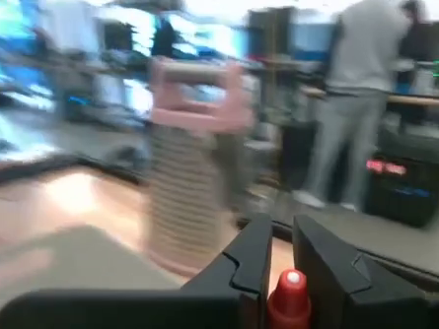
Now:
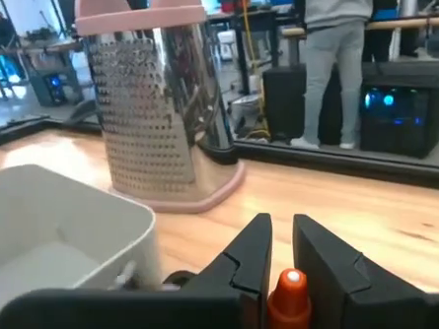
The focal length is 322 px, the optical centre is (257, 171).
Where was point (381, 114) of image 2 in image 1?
[387, 182]
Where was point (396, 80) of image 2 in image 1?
[405, 151]
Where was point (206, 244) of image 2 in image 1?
hidden
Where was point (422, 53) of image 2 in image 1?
[433, 129]
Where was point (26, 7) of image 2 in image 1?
[70, 31]
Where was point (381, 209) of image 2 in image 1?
hidden
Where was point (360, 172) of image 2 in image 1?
hidden
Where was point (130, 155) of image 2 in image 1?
[170, 222]
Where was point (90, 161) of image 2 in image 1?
[124, 209]
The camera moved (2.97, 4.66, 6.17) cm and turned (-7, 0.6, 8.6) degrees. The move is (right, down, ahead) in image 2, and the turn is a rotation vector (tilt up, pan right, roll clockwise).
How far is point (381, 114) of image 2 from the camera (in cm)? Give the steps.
Match in image 1: (387, 182)
Lens distortion: small
With the camera's turn undone = (387, 182) rotated by (7, -0.6, -8.6) degrees = (381, 123)
Parallax in y = 123 - 114 = 9 px, too small to triangulate
Estimated depth ≈ 216.8 cm
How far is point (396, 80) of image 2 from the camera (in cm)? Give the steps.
Match in image 1: (405, 151)
Lens distortion: small
With the camera's turn undone = (405, 151) rotated by (7, -0.6, -8.6) degrees = (396, 89)
Parallax in y = 89 - 80 = 9 px, too small to triangulate
Estimated depth ≈ 206.3 cm
